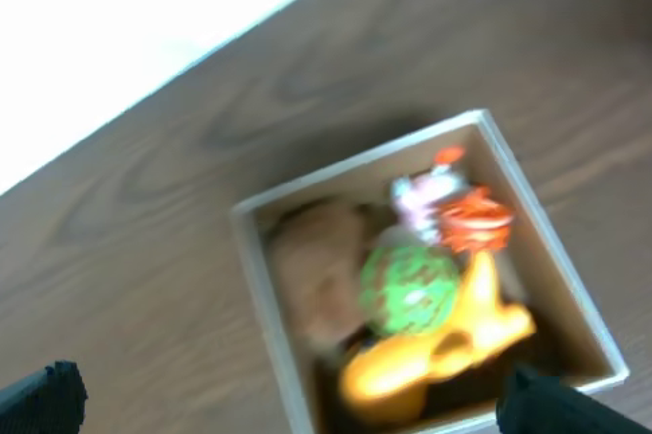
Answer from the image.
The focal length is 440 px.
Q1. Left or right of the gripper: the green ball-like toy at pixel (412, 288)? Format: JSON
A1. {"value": "right"}

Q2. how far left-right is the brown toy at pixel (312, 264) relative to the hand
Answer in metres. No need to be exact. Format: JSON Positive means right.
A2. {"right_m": 0.02}

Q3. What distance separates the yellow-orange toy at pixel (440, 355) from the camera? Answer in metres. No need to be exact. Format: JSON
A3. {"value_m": 0.29}

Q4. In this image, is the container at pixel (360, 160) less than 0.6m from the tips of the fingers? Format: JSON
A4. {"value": true}

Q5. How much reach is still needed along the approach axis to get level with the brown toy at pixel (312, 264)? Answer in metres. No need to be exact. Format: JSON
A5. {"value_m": 0.20}

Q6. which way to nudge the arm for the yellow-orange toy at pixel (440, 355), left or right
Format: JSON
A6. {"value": "right"}

